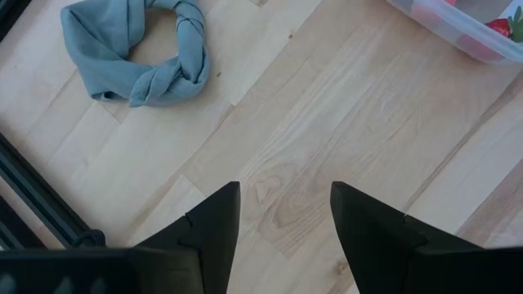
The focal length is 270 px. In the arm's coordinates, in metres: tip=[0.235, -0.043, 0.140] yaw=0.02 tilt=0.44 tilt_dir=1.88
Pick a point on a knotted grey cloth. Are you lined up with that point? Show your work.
Knotted grey cloth: pixel (102, 23)
Where the gripper would land: (295, 179)
Error right in the image ≈ -0.201 m
Error up in the image ≈ 0.167 m
Image right, in the arm's axes = (cos(yaw), sin(yaw)) = (cos(0.02), sin(0.02)) = (1.000, 0.020)
Image up, in the arm's axes = (-sin(yaw), cos(yaw)) = (-0.020, 1.000)
Move = error right × image right + error up × image up = -0.201 × (1.000, 0.020) + 0.167 × (-0.020, 1.000) = (-0.204, 0.163) m
Goal = tip + move = (0.235, -0.043) + (-0.204, 0.163) = (0.031, 0.120) m
Distance to move = √((-0.204)² + 0.163²) = 0.261 m
Lined up (within 0.02 m)? 0.261 ≥ 0.02, so no
